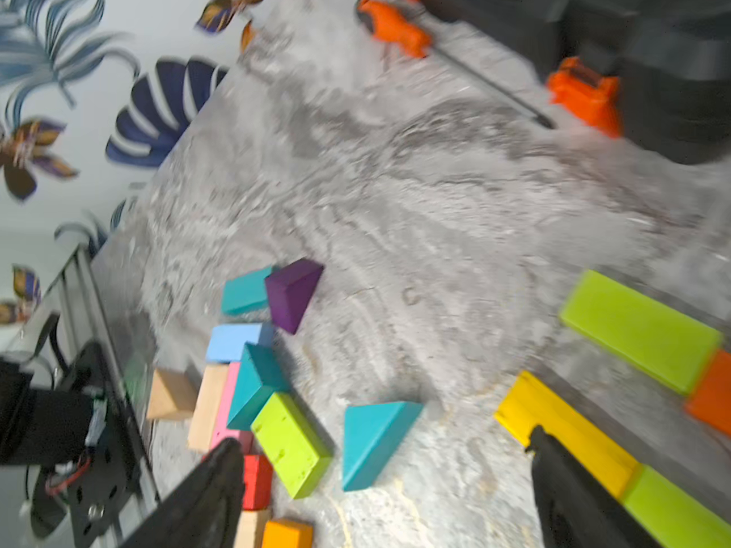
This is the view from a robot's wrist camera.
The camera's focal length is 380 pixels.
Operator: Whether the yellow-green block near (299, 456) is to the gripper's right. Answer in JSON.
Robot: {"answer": false}
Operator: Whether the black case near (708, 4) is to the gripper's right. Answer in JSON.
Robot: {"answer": true}
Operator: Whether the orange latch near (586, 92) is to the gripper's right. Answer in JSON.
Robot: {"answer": true}
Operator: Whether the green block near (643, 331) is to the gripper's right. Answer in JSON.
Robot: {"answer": true}
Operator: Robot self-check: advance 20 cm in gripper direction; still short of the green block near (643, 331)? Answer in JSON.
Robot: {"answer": false}
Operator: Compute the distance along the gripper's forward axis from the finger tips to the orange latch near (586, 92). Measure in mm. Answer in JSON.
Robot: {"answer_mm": 166}
